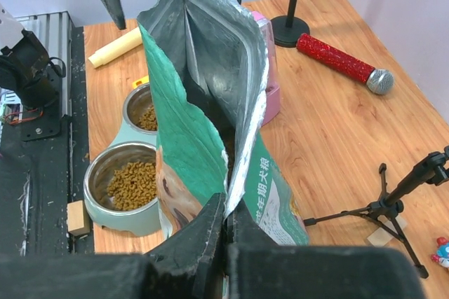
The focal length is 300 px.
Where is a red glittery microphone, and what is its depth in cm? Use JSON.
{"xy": [374, 77], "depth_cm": 62.4}
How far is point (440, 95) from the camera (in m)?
0.619
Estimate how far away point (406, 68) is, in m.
0.691
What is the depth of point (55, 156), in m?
0.548
